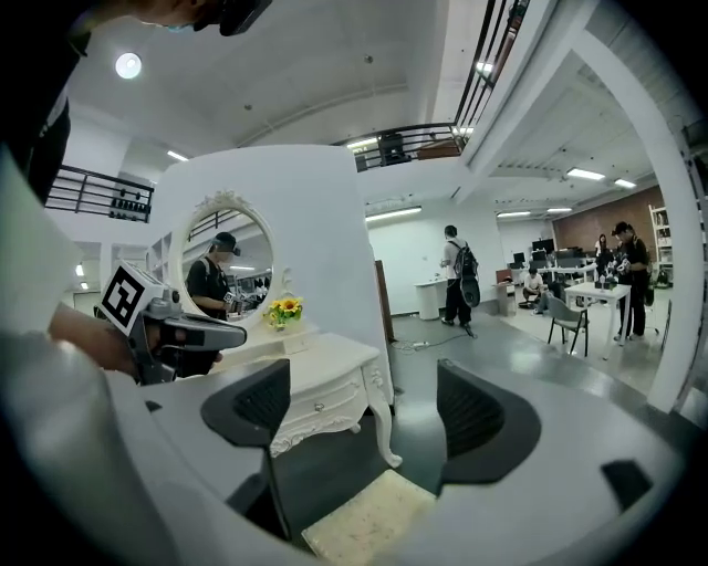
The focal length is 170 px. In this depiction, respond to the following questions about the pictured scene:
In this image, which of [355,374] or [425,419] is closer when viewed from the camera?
[355,374]

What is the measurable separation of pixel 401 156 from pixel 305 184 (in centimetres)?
262.7

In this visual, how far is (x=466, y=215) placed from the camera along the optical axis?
137.33 inches

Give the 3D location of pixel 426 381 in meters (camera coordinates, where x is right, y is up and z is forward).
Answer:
(0.658, -0.991, 1.406)

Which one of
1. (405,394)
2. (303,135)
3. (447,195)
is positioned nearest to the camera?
(405,394)

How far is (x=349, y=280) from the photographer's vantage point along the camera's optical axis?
1024mm

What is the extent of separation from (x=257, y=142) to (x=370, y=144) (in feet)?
13.733

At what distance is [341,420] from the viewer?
48.5cm

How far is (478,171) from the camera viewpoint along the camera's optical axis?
6.641ft

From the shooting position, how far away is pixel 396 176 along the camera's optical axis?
8.144 feet

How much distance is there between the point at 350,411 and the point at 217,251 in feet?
3.064

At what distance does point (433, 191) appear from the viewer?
3071 millimetres

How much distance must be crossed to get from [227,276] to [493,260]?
4.822m

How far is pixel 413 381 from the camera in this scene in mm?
1455

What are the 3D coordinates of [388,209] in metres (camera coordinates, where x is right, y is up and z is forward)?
(0.659, 1.527, 3.434)

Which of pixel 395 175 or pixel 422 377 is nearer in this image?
pixel 422 377

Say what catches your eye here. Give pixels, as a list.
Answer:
- stool (371, 521)

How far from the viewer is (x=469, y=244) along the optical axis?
3496mm
